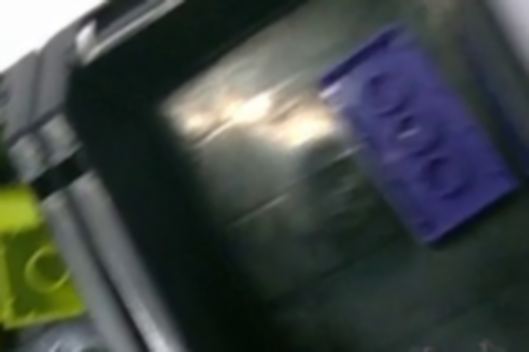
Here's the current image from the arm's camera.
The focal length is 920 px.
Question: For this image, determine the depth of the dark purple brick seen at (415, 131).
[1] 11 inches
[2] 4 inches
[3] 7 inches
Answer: 1

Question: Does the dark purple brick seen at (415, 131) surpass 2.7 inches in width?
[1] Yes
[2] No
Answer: 2

